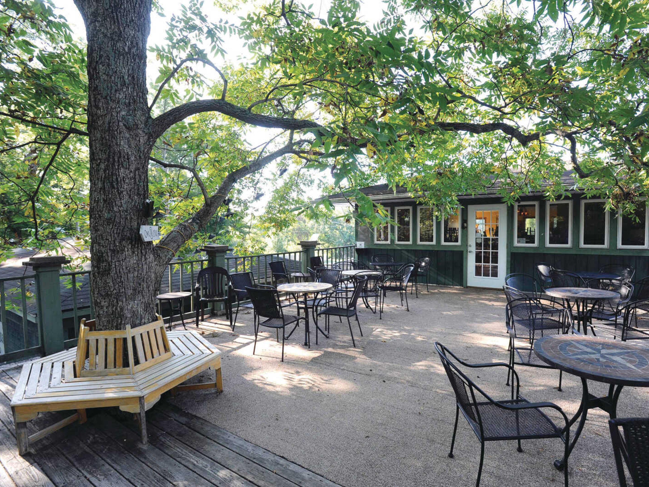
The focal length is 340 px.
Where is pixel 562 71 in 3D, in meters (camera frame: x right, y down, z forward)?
(2.52, -1.82, 3.54)

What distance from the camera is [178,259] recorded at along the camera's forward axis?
738cm

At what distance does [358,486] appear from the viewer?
188cm

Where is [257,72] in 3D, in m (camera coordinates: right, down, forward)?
(-1.10, -2.80, 5.58)

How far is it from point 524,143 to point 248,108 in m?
3.03

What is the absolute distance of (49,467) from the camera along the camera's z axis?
2.10 m

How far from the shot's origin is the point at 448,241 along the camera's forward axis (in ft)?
29.2

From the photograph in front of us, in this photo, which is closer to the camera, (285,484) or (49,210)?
(285,484)

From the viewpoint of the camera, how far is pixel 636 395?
289cm

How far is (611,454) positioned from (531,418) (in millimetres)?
764

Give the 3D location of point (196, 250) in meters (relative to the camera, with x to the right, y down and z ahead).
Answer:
(-3.08, 0.17, 8.25)

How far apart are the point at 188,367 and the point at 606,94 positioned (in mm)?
4883

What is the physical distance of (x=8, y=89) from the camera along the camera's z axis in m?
3.10

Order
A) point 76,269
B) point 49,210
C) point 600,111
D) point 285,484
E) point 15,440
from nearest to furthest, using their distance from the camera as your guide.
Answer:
point 285,484 → point 15,440 → point 600,111 → point 49,210 → point 76,269

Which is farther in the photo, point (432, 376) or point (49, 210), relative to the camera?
point (49, 210)

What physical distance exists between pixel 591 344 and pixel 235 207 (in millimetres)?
10951

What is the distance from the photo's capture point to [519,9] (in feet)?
16.5

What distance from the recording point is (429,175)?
636 centimetres

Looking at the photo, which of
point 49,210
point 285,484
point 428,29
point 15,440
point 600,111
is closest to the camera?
point 285,484

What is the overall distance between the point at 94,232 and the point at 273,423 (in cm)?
199

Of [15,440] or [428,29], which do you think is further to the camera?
[428,29]

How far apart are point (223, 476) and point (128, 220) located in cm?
193

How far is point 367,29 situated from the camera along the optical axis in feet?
10.1
